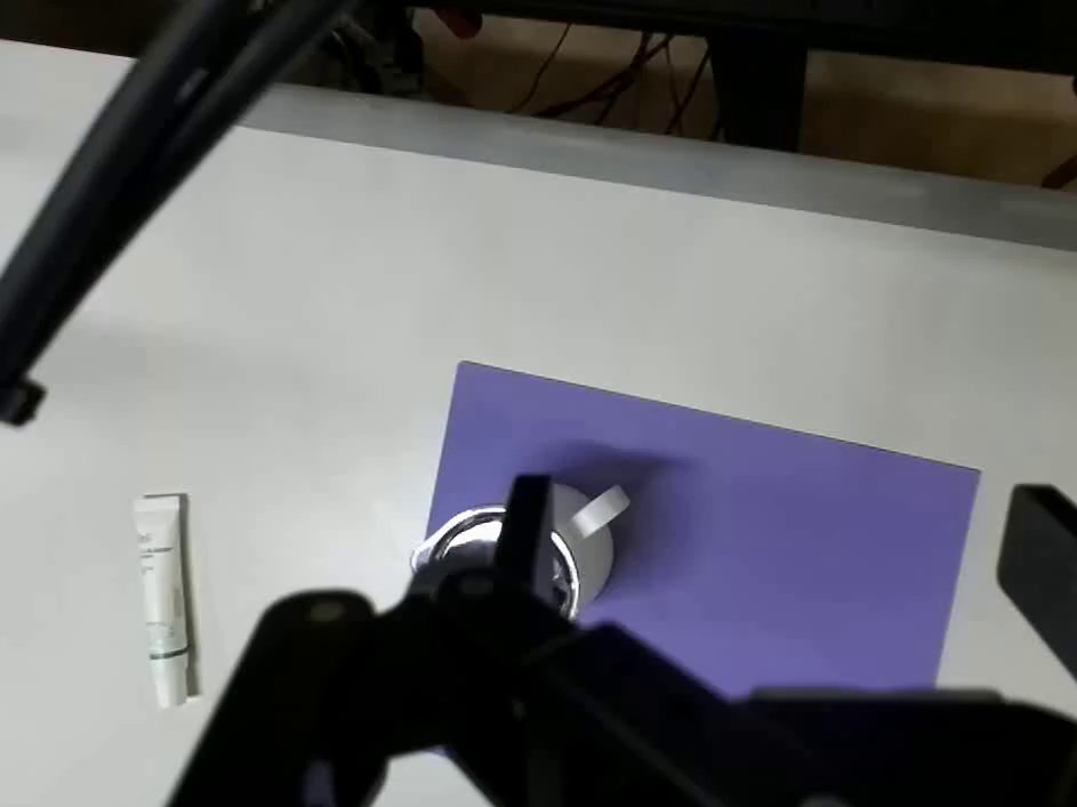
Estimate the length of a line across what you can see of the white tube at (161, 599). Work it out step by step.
Actual span ≈ 14.2 cm
Edge pixels: (158, 495), (165, 706)
Apparent span = √((165 − 158)² + (706 − 495)²) = 211 px
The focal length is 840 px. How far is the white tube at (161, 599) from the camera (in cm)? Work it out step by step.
Distance from the camera = focal length × actual span ÷ apparent span = 840 × 14.2 ÷ 211 = 56.5 cm
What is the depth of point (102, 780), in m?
0.600
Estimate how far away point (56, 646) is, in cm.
60.0
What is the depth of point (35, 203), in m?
0.586
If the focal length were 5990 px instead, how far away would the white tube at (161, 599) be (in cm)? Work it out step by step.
Distance from the camera = focal length × actual span ÷ apparent span = 5990 × 14.2 ÷ 211 = 403.1 cm
